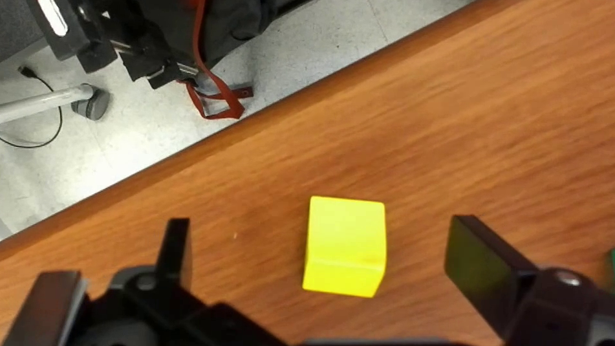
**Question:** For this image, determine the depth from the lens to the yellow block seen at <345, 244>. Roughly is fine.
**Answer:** Estimated at 18 cm.

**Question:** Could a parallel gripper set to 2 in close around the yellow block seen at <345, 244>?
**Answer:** Yes

